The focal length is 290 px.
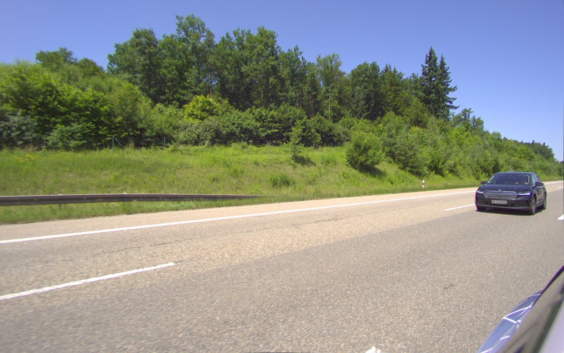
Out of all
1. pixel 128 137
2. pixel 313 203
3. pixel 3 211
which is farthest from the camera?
pixel 128 137

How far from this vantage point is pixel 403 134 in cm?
3694

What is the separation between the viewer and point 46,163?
1432cm

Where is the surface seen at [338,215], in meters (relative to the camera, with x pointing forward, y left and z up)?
(10.45, -2.17, -1.46)

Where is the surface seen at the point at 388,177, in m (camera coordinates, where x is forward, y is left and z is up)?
(30.94, -11.68, -0.45)

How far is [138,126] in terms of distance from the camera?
24.2 m

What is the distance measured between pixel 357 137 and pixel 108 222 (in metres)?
25.5

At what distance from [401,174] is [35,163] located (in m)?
32.6

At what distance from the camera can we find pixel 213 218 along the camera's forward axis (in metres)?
9.66

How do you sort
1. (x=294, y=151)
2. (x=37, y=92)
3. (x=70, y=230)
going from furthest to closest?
(x=294, y=151) → (x=37, y=92) → (x=70, y=230)

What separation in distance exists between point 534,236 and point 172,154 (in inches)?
860

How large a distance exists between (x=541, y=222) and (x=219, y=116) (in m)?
26.9

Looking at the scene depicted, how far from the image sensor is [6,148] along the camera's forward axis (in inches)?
711

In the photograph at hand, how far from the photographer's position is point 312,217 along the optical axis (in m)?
9.87

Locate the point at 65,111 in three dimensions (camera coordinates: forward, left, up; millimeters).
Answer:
(20596, 15011, 4223)

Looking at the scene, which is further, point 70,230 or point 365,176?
point 365,176

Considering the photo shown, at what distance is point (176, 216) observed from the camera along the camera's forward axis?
10.0m

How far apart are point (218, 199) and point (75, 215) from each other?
18.1ft

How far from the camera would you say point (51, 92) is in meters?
20.5

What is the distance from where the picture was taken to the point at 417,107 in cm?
7720

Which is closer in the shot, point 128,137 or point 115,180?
point 115,180

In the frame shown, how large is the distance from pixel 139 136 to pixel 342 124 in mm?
32344

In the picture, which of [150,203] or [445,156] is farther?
[445,156]
